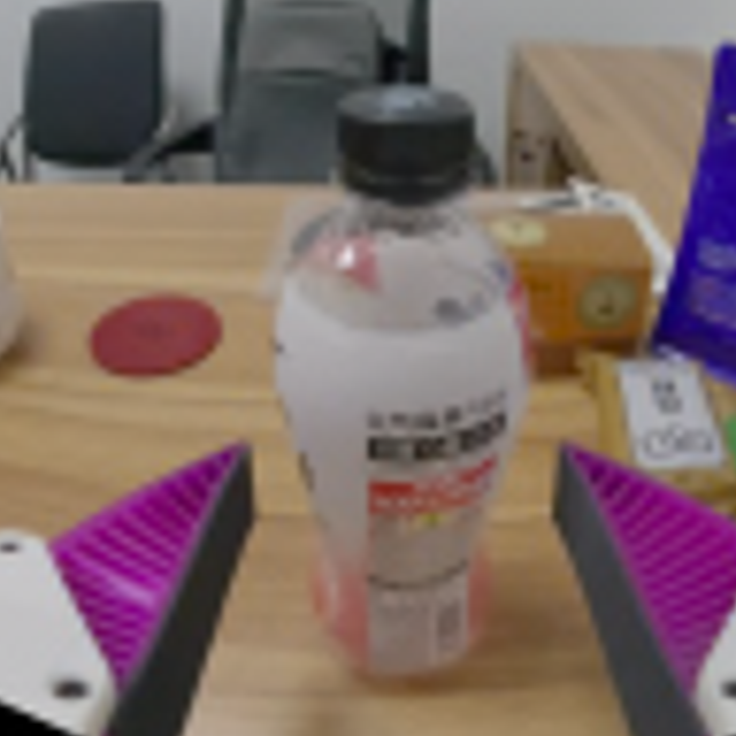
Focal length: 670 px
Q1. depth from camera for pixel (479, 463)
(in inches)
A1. 6.5 inches

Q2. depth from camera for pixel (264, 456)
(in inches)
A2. 13.7 inches

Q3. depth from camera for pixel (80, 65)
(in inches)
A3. 52.7 inches

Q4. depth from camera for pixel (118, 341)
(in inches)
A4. 16.5 inches

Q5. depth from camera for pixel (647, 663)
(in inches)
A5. 3.7 inches

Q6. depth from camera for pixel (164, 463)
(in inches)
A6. 13.4 inches

